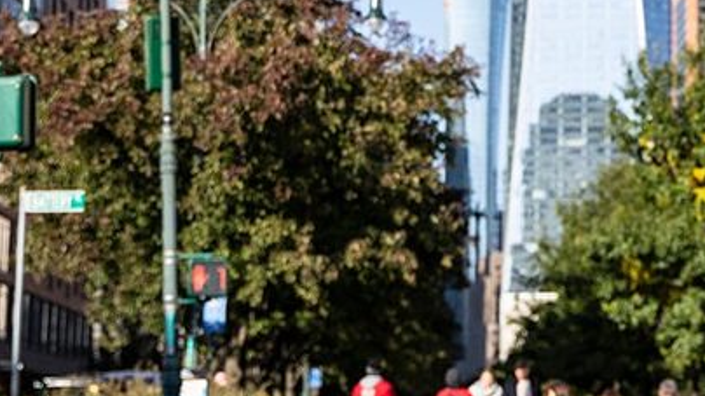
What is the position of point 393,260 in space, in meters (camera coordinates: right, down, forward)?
(0.77, 1.18, 34.18)

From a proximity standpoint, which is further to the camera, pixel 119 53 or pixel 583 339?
pixel 583 339

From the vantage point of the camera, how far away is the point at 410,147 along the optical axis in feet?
118

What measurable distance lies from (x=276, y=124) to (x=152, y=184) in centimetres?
301

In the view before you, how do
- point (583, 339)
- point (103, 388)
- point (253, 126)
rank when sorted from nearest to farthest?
point (103, 388), point (253, 126), point (583, 339)

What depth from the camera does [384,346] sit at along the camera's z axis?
39877 mm

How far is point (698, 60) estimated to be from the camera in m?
34.6

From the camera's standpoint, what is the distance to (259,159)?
3342cm

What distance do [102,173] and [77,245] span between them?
84.3 inches

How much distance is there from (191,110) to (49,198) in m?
16.1

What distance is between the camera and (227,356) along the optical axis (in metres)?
38.3

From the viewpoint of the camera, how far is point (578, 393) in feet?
146

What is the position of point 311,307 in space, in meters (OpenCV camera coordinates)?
(-0.81, 2.17, 35.91)

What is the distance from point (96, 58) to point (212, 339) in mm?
6186

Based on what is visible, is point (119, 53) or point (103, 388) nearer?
point (103, 388)

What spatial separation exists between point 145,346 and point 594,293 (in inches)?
947

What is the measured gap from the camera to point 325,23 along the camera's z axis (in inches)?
1460

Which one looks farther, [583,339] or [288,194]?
[583,339]

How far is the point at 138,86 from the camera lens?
1326 inches

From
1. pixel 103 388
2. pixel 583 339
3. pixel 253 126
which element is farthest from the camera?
pixel 583 339

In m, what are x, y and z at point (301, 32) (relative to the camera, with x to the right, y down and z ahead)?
(-0.97, -3.14, 34.62)

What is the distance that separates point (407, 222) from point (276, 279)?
324 cm

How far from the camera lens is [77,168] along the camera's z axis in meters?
34.7
